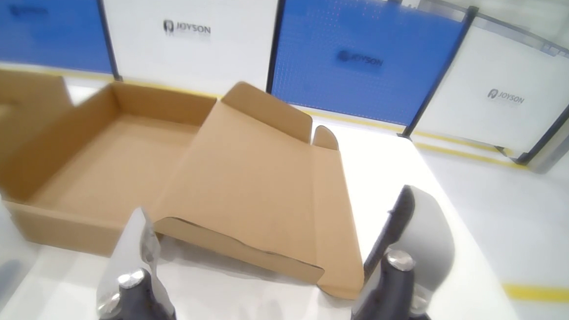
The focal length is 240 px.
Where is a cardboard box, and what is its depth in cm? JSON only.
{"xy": [242, 185], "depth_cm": 33.3}
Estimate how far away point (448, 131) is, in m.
2.483
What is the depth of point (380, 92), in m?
2.220
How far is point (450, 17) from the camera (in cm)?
176.8
